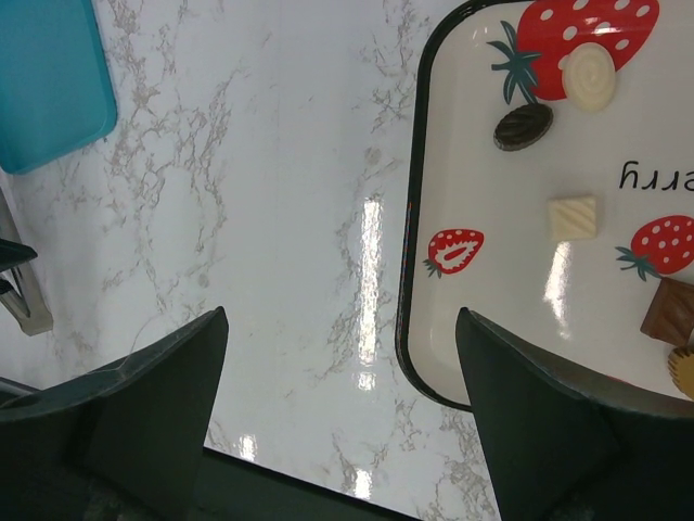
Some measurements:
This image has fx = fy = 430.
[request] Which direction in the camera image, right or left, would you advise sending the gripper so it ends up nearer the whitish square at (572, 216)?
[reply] Right
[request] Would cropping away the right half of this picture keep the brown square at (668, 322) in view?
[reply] No
